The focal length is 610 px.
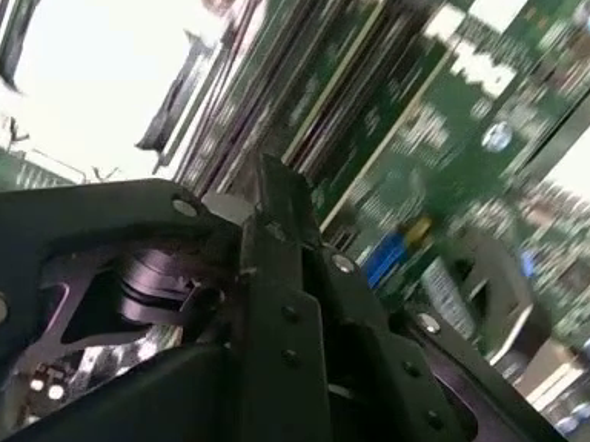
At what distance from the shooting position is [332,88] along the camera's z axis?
18.8 centimetres

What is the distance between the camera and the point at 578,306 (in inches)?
9.40

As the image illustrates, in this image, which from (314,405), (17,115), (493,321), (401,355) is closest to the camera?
(314,405)

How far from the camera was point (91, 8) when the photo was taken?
0.167m

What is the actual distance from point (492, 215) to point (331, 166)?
0.062 meters

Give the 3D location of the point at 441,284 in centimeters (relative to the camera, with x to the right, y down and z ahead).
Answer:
(4.2, 1.9, 18.2)

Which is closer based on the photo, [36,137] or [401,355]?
[401,355]

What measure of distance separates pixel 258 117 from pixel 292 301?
4.03 inches

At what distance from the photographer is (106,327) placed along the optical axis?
0.107 metres

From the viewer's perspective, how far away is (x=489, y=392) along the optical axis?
11.4 cm

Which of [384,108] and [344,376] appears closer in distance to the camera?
[344,376]

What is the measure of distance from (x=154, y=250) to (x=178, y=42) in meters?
0.087

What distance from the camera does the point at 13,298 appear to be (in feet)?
0.239

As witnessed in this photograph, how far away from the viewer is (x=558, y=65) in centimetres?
19.1

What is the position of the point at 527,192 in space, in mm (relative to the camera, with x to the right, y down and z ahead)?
(77, -9, 212)

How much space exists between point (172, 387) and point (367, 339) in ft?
0.127

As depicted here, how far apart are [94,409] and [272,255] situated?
0.179 ft

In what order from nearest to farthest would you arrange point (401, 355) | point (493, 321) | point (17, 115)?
point (401, 355), point (493, 321), point (17, 115)

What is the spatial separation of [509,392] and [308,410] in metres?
0.056

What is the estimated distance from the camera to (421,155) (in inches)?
8.02

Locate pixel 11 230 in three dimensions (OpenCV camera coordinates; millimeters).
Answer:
(-41, 1, 83)

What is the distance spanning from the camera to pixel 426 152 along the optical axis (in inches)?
8.00
